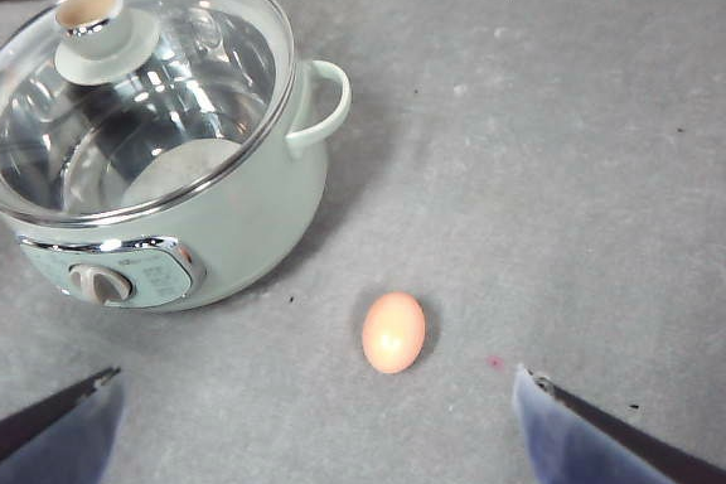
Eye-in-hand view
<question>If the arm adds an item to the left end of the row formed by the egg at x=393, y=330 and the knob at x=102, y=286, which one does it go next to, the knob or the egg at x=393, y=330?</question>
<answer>the knob</answer>
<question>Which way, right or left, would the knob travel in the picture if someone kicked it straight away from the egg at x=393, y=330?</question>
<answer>left</answer>
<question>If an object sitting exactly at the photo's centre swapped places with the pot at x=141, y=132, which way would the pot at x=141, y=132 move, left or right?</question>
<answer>right</answer>
